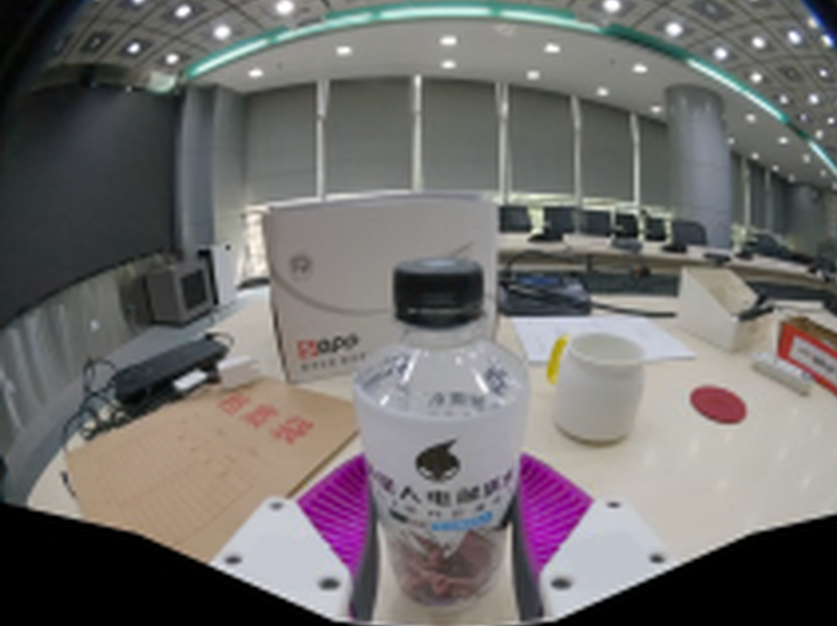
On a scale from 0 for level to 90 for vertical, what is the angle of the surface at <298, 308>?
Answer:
89°.
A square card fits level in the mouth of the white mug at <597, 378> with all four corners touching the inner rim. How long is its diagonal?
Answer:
7 centimetres.
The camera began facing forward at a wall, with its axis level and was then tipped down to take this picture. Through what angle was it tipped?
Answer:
17°.
